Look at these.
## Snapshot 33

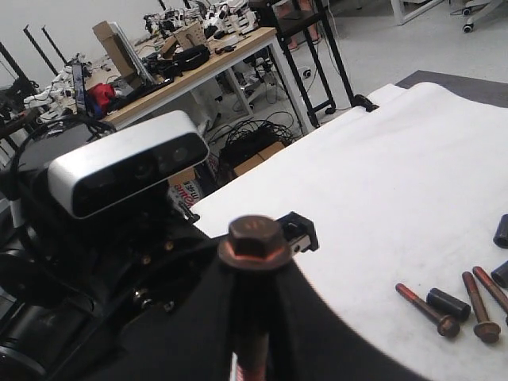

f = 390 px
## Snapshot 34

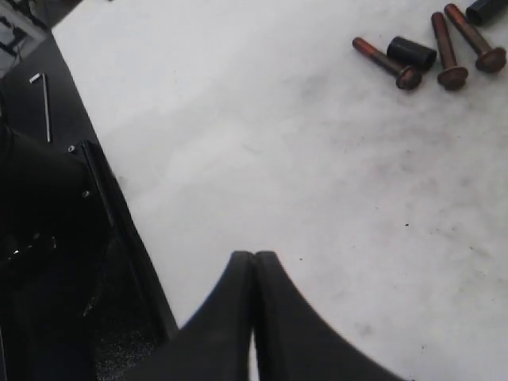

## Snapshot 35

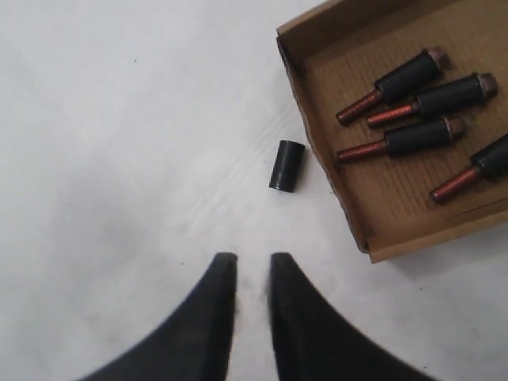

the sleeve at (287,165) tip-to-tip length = 35 millimeters
